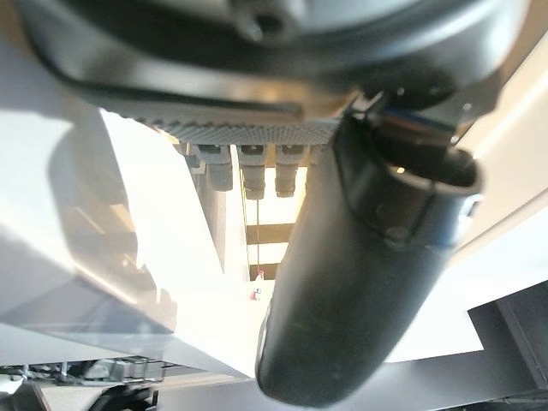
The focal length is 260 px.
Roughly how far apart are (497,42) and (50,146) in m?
0.10

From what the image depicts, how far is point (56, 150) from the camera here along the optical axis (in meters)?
0.07

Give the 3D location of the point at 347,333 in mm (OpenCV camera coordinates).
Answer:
(16, 31, 69)

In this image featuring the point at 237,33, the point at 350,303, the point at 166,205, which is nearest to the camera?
the point at 237,33

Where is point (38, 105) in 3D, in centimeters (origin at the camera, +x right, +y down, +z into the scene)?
(-5.5, -2.5, 5.8)

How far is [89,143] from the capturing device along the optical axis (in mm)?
78

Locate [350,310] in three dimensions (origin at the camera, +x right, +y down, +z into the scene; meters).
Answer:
(0.016, 0.023, 0.065)

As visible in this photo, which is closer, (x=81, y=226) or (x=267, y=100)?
(x=267, y=100)

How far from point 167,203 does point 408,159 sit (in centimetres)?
11.5

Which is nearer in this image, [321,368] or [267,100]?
[267,100]

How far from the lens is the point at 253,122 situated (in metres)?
0.06

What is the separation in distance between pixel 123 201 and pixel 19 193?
0.04 metres

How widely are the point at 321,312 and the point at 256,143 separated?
5.5cm

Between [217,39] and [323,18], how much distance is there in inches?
0.71

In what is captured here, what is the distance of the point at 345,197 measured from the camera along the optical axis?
2.18 inches

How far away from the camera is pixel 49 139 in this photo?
63 millimetres

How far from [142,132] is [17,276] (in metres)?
0.07

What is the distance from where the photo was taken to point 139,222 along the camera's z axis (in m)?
0.10

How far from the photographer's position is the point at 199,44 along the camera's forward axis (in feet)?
0.15

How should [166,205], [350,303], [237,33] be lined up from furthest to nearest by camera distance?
[166,205]
[350,303]
[237,33]

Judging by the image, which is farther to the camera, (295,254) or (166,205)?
(166,205)

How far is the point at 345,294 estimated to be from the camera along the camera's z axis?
0.06m

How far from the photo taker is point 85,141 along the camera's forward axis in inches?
3.00
